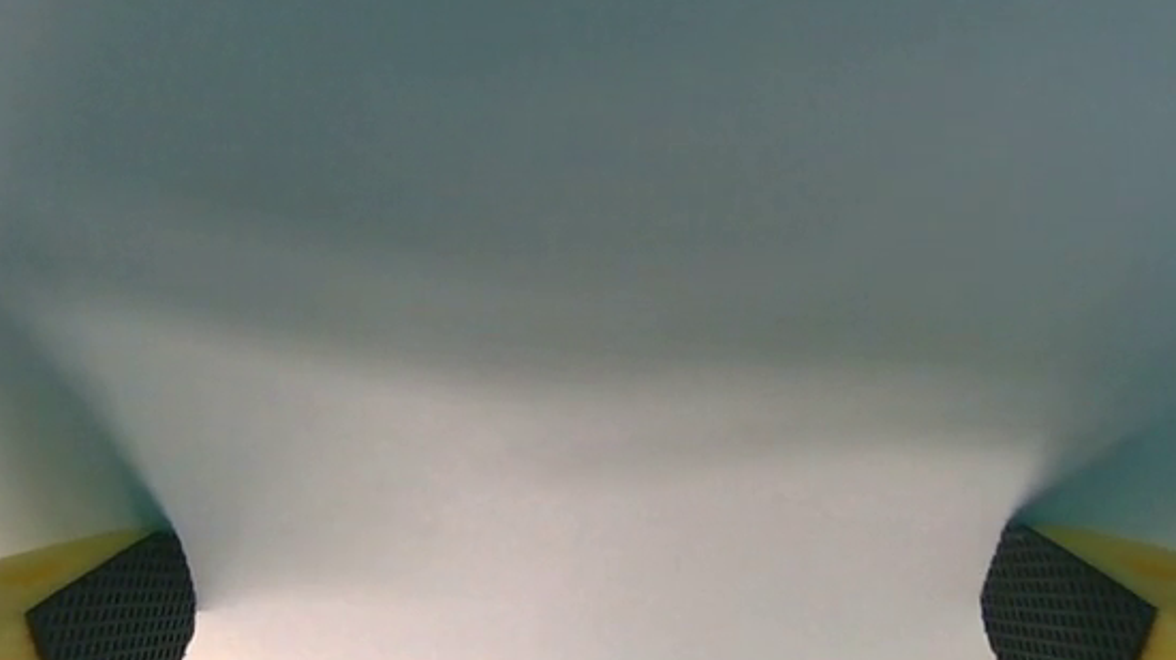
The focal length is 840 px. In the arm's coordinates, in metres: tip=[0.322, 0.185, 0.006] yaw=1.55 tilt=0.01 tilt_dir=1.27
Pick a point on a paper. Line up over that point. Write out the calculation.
Paper: at (569, 462)
Spot straight below the gripper: (584, 566)
Gap right in the image ≈ -0.001 m
Gap up in the image ≈ 0.016 m
Image right, in the arm's axes = (cos(yaw), sin(yaw)) = (cos(1.55), sin(1.55)) = (0.021, 1.000)
Image up, in the arm's axes = (-sin(yaw), cos(yaw)) = (-1.000, 0.021)
Move = gap right * image right + gap up * image up = -0.001 * (0.021, 1.000) + 0.016 * (-1.000, 0.021) = (-0.016, -0.001) m
New position = tip + move = (0.322, 0.185) + (-0.016, -0.001) = (0.306, 0.184) m
Length of the move = sqrt((-0.016)^2 + (-0.001)^2) = 0.016 m
Lined up to begin with (within 0.02 m)? 0.016 < 0.02, so yes
